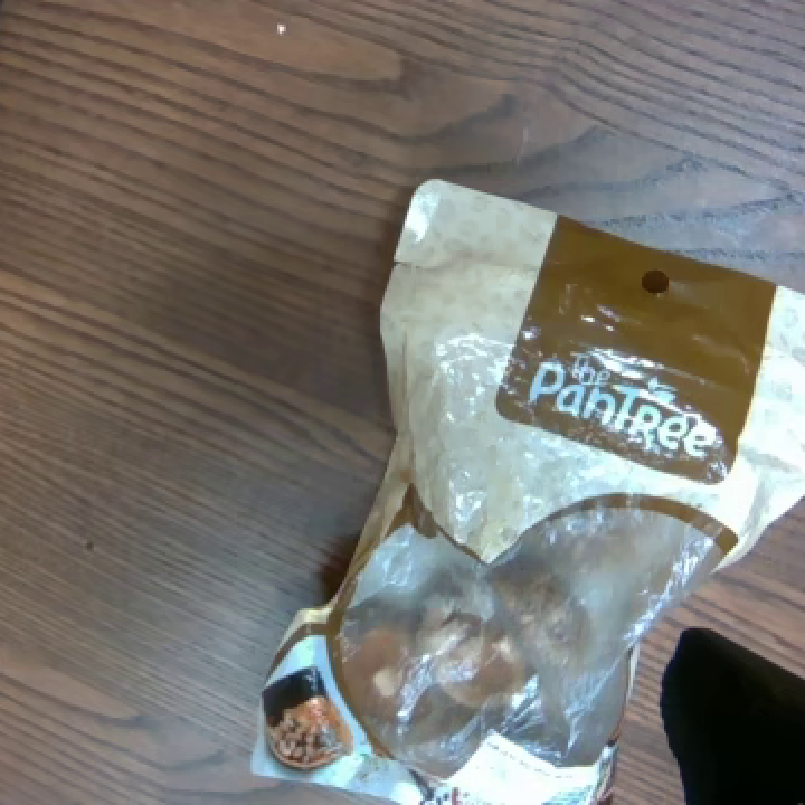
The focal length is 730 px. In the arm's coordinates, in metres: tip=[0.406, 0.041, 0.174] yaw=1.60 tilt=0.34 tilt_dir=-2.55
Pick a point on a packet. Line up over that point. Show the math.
Packet: at (633, 392)
Where the gripper would land: (393, 424)
Offset right in the picture ≈ 0.071 m
Offset up in the picture ≈ 0.017 m
Picture right, in the arm's axes = (cos(yaw), sin(yaw)) = (cos(1.60), sin(1.60)) = (-0.029, 1.000)
Picture up, in the arm's axes = (-sin(yaw), cos(yaw)) = (-1.000, -0.029)
Move = offset right × picture right + offset up × picture up = 0.071 × (-0.029, 1.000) + 0.017 × (-1.000, -0.029) = (-0.019, 0.071) m
Goal = tip + move = (0.406, 0.041) + (-0.019, 0.071) = (0.387, 0.112) m
Length of the move = √((-0.019)² + 0.071²) = 0.073 m
Lined up before moving (within 0.02 m)? 0.073 ≥ 0.02, so no
